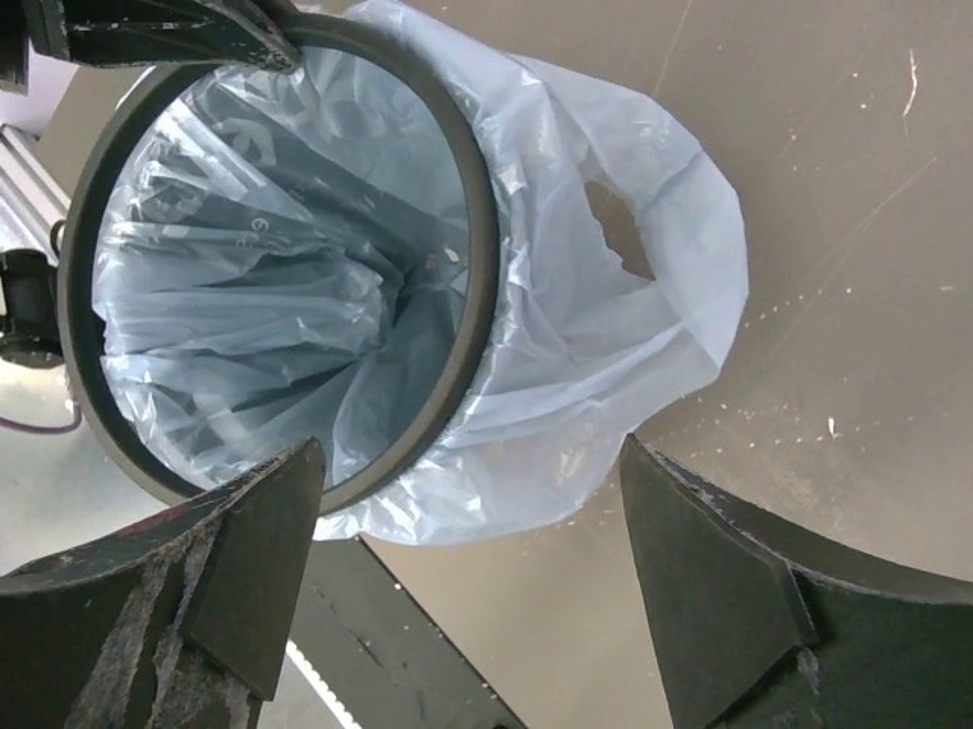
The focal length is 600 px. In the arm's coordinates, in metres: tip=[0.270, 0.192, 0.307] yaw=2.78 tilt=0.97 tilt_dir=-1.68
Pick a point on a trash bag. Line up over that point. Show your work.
Trash bag: at (282, 266)
Going straight down, the gripper lands at: (547, 433)
Offset right in the picture: about -0.163 m
Offset up in the picture: about 0.086 m
Picture right, in the arm's axes = (cos(yaw), sin(yaw)) = (cos(2.78), sin(2.78)) = (-0.935, 0.354)
Picture up, in the arm's axes = (-sin(yaw), cos(yaw)) = (-0.354, -0.935)
Move = offset right * picture right + offset up * picture up = -0.163 * (-0.935, 0.354) + 0.086 * (-0.354, -0.935) = (0.122, -0.138) m
New position = tip + move = (0.270, 0.192) + (0.122, -0.138) = (0.392, 0.054) m
Distance to move = sqrt(0.122^2 + (-0.138)^2) = 0.184 m
Lined up already (within 0.02 m)? 0.184 >= 0.02, so no
